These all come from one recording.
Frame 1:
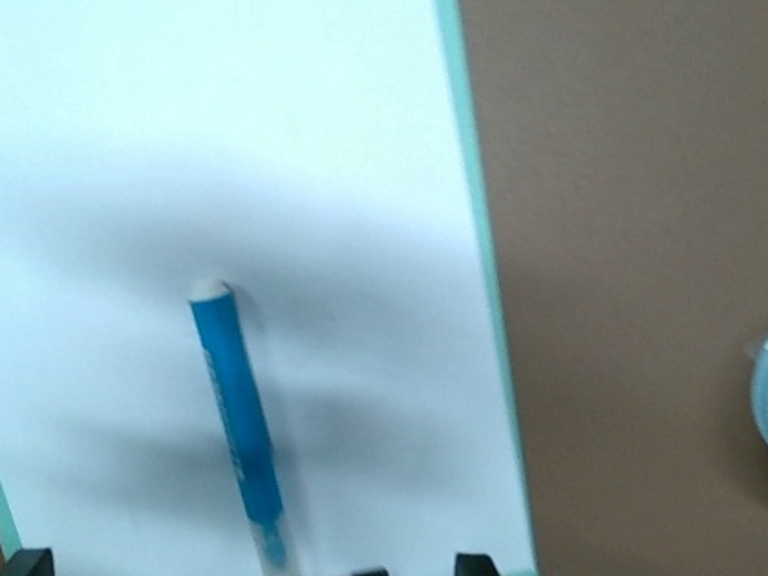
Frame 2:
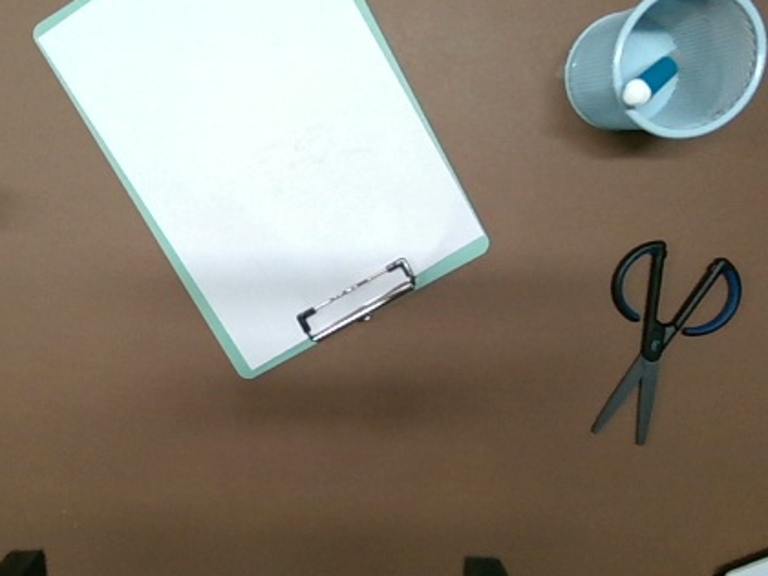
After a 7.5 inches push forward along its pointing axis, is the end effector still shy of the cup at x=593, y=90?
yes
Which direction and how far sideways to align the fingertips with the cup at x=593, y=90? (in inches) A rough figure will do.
right by 8 inches
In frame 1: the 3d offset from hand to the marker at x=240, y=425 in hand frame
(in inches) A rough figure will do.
left by 1 inch, up by 0 inches and forward by 4 inches
